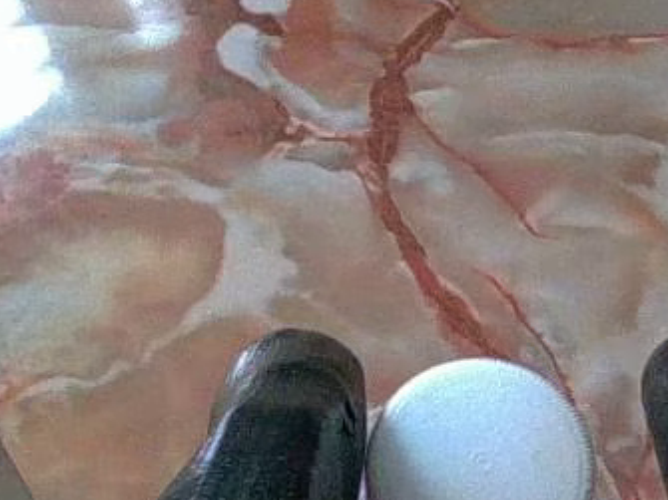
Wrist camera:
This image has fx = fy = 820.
<question>I'd like to know which is nearer the camera: point (224, 471) or the cap at pixel (481, 465).
A) the cap at pixel (481, 465) B) point (224, 471)</question>
<answer>B</answer>
<question>I'd like to know which is nearer the camera: point (523, 251) or point (465, 78).
A) point (523, 251) B) point (465, 78)</question>
<answer>A</answer>
<question>How far is point (106, 102) from where the picture was taken?
A) 30 centimetres B) 14 centimetres</question>
<answer>A</answer>
<question>What's the camera depth reading for point (86, 238)?
A) 19 centimetres B) 27 centimetres</question>
<answer>B</answer>
<question>How much distance separates the camera from point (573, 168)?
A) 27 centimetres B) 49 centimetres</question>
<answer>A</answer>
<question>Give the depth of point (571, 72) relative to the camera.
A) 16 centimetres B) 29 centimetres</question>
<answer>B</answer>
<question>How far do you reckon the cap at pixel (481, 465) is from point (224, 471)?
A) 8 centimetres B) 2 centimetres C) 17 centimetres D) 4 centimetres</question>
<answer>D</answer>
